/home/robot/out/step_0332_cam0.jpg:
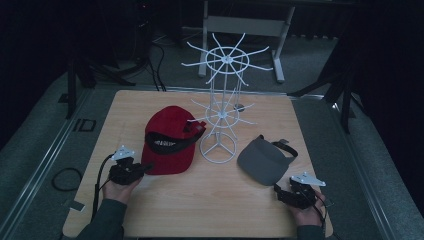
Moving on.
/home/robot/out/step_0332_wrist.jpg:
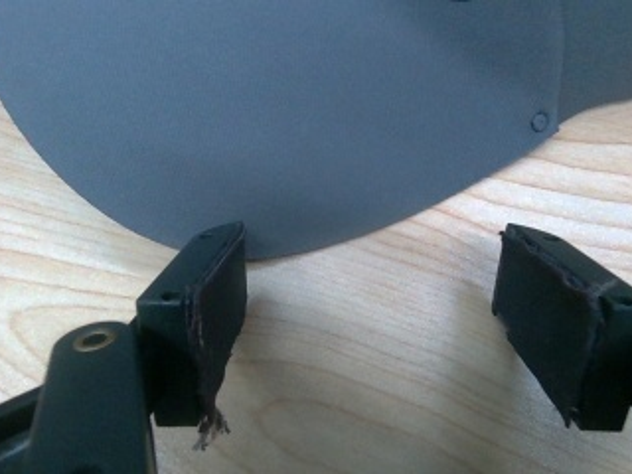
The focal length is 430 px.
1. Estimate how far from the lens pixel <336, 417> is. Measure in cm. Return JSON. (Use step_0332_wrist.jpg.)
{"answer_cm": 9.5}
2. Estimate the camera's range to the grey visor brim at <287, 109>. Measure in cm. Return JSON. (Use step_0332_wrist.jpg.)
{"answer_cm": 11.0}
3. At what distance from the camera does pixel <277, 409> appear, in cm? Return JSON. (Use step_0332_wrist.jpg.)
{"answer_cm": 9.6}
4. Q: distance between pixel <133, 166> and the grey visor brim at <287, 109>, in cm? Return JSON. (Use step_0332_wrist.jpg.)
{"answer_cm": 4.0}
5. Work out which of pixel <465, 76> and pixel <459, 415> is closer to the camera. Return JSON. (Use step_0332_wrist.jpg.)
{"answer": "pixel <459, 415>"}
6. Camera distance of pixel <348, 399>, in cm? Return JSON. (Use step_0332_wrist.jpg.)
{"answer_cm": 9.6}
